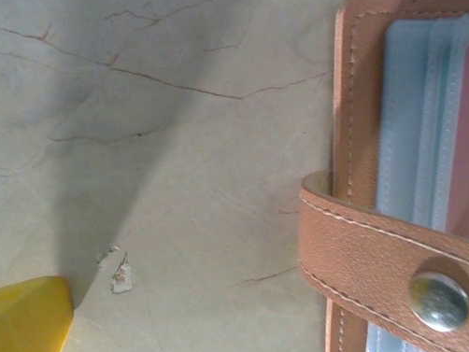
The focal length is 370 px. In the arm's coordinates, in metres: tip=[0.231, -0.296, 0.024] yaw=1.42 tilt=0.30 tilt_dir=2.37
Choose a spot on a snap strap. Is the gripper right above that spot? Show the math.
Snap strap: pixel (370, 257)
Where the gripper would land: (241, 279)
Error right in the image: about 0.019 m
Error up in the image: about 0.021 m
Image right, in the arm's axes = (cos(yaw), sin(yaw)) = (cos(1.42), sin(1.42)) = (0.150, 0.989)
Image up, in the arm's axes = (-sin(yaw), cos(yaw)) = (-0.989, 0.150)
Move = error right * image right + error up * image up = 0.019 * (0.150, 0.989) + 0.021 * (-0.989, 0.150) = (-0.018, 0.022) m
Goal = tip + move = (0.231, -0.296) + (-0.018, 0.022) = (0.213, -0.274) m
Length of the move = sqrt((-0.018)^2 + 0.022^2) = 0.028 m
Lined up (within 0.02 m)? 0.028 >= 0.02, so no
